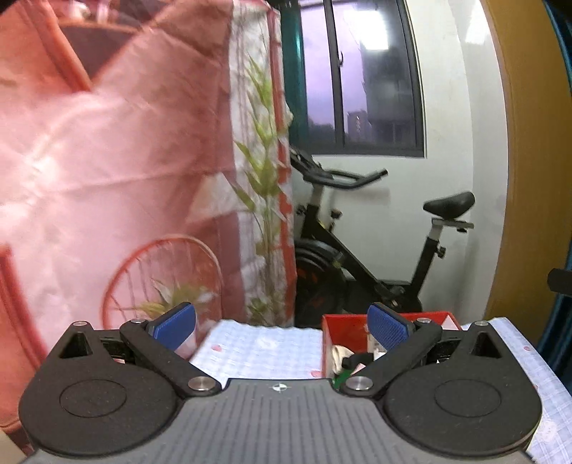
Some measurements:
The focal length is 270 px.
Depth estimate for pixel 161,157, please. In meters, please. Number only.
0.534
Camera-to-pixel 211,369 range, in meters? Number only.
0.561
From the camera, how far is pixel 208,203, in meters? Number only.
0.695
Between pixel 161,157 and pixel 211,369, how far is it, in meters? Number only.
0.499
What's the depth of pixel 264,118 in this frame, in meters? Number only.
0.902
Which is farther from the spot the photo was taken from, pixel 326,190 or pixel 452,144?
pixel 326,190
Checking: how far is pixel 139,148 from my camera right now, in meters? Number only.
0.478
